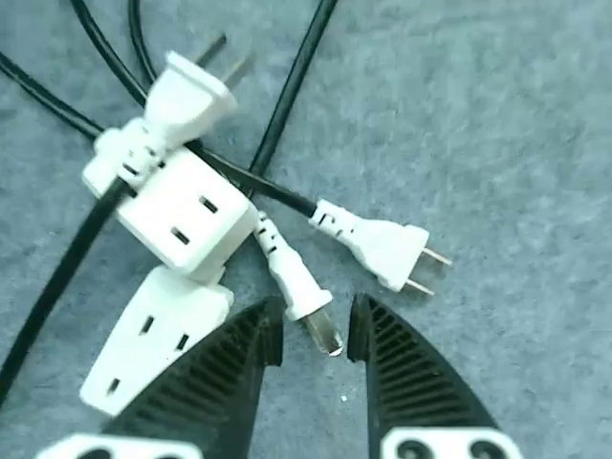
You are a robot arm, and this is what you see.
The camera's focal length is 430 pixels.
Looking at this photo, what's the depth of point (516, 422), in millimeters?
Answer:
I'd say 174 millimeters.
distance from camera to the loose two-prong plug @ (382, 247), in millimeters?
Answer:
162 millimeters or so.
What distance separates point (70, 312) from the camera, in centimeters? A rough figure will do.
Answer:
That's 16 centimeters.
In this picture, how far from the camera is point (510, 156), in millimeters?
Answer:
Roughly 178 millimeters from the viewpoint.
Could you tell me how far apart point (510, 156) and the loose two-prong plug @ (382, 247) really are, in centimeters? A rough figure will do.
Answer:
It comes to 7 centimeters.
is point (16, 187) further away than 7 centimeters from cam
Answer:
yes
